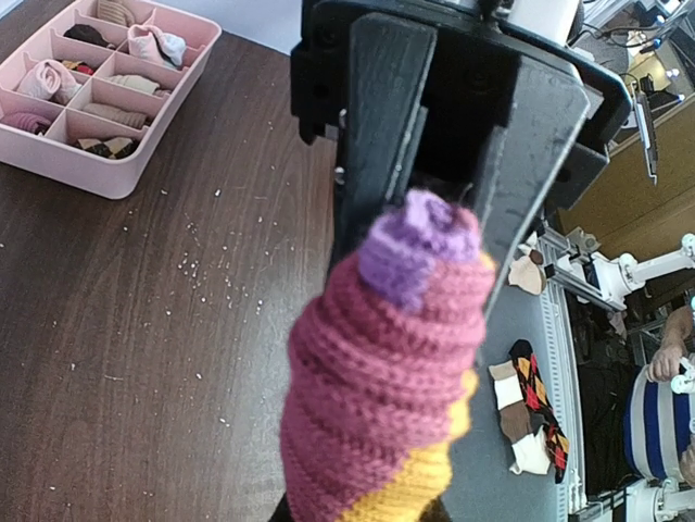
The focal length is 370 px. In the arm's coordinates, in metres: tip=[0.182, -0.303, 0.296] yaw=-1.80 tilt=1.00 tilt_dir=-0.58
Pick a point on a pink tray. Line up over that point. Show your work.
Pink tray: pixel (49, 154)
Where the gripper would land: (222, 446)
Offset right in the picture: about -0.248 m
Offset up in the picture: about 0.236 m
Picture right, in the arm's axes = (cos(yaw), sin(yaw)) = (cos(-1.80), sin(-1.80)) = (-0.227, -0.974)
Picture up, in the arm's axes = (-sin(yaw), cos(yaw)) = (0.974, -0.227)
Move = offset right * picture right + offset up * picture up = -0.248 * (-0.227, -0.974) + 0.236 * (0.974, -0.227) = (0.286, 0.188) m
Target = tip + move = (0.182, -0.303) + (0.286, 0.188) = (0.468, -0.115) m
Distance to move = sqrt(0.286^2 + 0.188^2) = 0.342 m
Lined up to begin with (within 0.02 m)? 0.342 >= 0.02, so no
